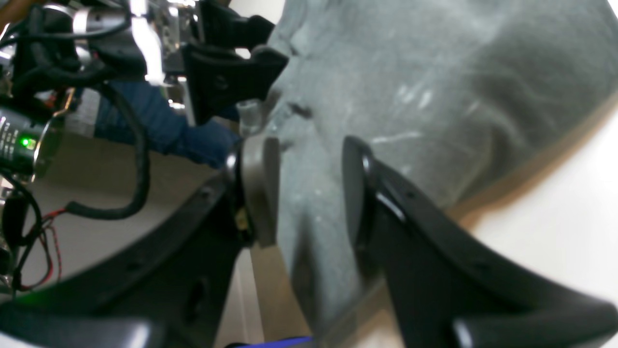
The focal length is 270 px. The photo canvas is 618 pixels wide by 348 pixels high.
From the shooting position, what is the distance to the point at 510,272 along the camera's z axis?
51 mm

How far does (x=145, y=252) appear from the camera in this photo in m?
0.060

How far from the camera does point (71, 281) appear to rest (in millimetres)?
50

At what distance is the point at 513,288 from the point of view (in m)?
0.048

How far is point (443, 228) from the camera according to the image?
0.213 ft

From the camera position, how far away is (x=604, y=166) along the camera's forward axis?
0.115 metres

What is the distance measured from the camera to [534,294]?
46 millimetres
